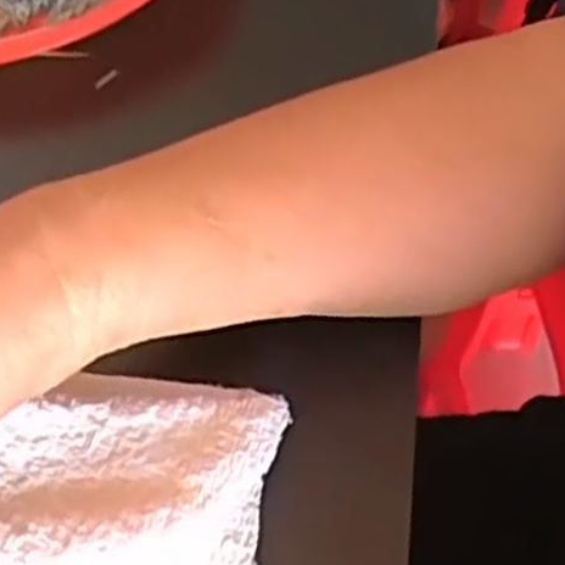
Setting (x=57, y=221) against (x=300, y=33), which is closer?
(x=57, y=221)

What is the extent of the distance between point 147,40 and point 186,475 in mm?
281

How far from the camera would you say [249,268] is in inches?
10.81

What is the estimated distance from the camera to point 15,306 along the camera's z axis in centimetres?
23.9

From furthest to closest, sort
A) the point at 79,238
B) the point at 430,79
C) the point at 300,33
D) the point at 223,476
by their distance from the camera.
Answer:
the point at 300,33 > the point at 430,79 > the point at 223,476 > the point at 79,238

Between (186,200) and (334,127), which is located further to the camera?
(334,127)

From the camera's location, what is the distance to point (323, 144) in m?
0.296

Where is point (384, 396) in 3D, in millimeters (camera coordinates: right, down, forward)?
(34, 37, 316)

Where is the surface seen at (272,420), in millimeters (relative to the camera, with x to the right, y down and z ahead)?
(-3, 42, 297)

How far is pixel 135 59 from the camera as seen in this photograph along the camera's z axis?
1.609ft

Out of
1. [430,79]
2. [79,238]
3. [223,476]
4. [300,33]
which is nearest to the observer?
[79,238]

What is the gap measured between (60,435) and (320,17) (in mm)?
273

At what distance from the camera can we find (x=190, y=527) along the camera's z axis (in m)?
0.268

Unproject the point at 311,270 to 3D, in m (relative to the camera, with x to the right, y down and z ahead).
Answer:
(0.009, -0.004, 0.284)

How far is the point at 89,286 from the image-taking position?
0.250m

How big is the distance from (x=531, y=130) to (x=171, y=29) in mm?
248

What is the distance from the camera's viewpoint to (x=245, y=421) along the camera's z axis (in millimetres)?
293

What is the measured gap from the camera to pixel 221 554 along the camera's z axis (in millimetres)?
269

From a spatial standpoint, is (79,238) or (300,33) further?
(300,33)

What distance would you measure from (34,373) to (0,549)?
59 millimetres

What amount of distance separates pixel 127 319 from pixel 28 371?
30 mm

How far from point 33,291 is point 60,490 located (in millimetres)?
73

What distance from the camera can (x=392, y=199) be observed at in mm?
287
